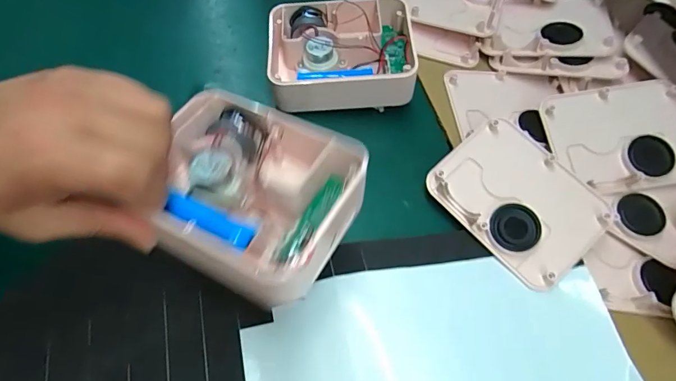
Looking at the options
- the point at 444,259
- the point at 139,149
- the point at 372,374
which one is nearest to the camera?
the point at 139,149

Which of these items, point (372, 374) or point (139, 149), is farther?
point (372, 374)

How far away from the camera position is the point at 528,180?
1.176ft

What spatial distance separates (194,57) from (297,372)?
0.486 metres

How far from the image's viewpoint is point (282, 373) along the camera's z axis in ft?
0.965

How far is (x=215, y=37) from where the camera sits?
595 millimetres

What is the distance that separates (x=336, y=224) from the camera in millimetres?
251

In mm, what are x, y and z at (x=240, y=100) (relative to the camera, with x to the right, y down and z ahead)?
(-64, -59, 284)

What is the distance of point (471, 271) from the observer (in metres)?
0.331

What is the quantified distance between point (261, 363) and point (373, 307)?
0.279 feet

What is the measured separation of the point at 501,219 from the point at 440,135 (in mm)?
98

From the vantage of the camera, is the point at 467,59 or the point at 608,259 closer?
the point at 608,259

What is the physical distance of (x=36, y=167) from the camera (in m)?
0.189

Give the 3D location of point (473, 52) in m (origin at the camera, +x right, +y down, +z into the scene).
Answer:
(0.139, -0.141, 0.445)

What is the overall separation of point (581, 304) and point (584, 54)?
0.247m

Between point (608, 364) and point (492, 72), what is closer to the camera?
point (608, 364)

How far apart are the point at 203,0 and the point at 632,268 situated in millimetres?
561

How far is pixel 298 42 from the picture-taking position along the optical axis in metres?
0.385

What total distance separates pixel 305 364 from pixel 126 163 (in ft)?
0.586

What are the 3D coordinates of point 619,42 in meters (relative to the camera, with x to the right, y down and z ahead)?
(0.273, -0.144, 0.423)

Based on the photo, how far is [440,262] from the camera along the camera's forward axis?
1.091 feet

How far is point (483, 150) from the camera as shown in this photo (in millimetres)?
366

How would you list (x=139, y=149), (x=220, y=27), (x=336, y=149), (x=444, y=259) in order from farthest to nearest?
(x=220, y=27), (x=444, y=259), (x=336, y=149), (x=139, y=149)
